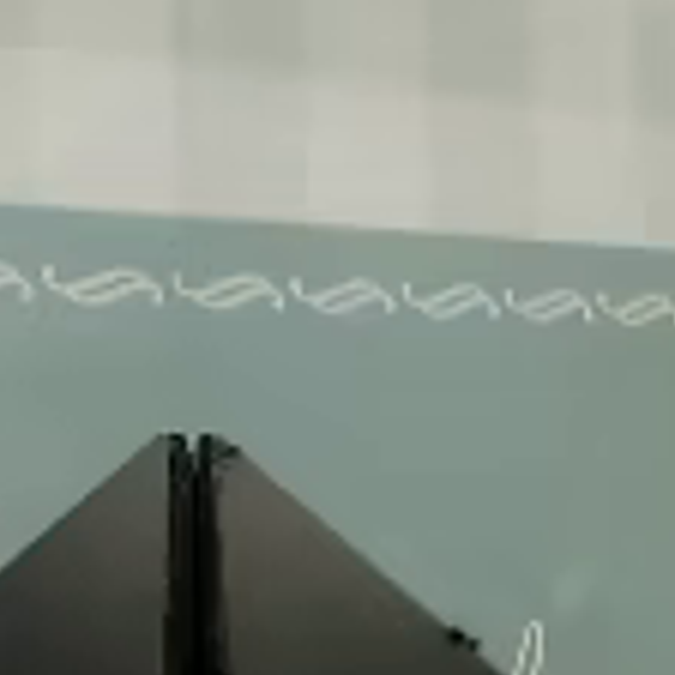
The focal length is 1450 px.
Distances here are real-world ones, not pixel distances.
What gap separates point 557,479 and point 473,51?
12.5 cm

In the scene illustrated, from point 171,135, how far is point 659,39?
0.576 ft

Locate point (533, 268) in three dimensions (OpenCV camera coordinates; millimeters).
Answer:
(56, -20, 425)

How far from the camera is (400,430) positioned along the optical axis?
397 mm

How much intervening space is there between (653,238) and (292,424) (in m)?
0.14

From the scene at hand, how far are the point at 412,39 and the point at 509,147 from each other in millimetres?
44

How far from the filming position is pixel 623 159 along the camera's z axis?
0.45m

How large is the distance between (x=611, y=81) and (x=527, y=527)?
139mm

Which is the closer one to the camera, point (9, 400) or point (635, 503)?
point (9, 400)

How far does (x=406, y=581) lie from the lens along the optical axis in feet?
1.29

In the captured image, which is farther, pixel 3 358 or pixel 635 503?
pixel 635 503

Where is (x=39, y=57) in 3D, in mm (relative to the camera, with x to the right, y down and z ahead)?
(-73, -69, 349)

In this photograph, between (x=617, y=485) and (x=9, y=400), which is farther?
(x=617, y=485)

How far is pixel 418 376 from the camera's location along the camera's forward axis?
40.2 centimetres

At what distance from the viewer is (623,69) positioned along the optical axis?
0.45 m

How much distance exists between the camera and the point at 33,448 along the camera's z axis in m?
0.34

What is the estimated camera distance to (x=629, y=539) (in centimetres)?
43.5

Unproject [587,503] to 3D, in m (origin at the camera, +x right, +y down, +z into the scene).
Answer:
(0.072, 0.048, 0.428)

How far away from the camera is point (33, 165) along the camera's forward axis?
1.138 ft

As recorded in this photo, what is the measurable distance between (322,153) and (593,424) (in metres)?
0.12

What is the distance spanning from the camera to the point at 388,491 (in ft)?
1.29
